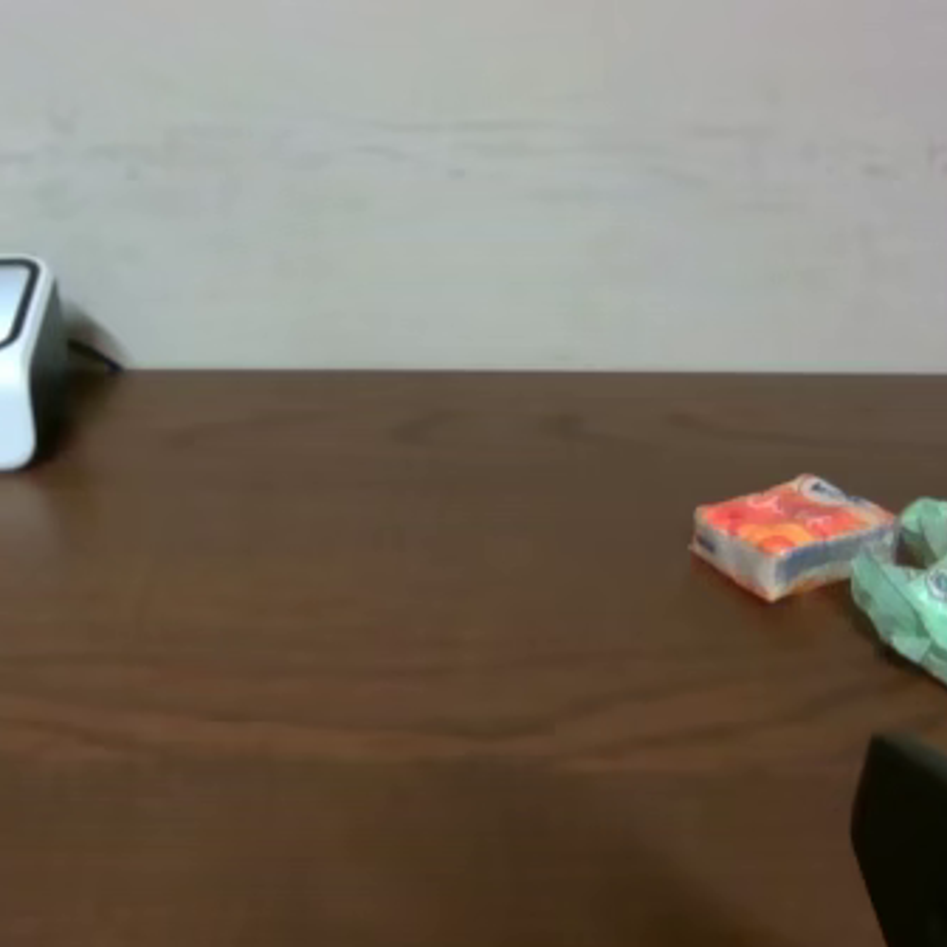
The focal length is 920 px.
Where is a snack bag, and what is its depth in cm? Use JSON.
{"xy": [784, 536], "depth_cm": 39.1}
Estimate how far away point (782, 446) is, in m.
0.52
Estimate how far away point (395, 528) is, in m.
0.45
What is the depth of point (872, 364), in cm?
60.0
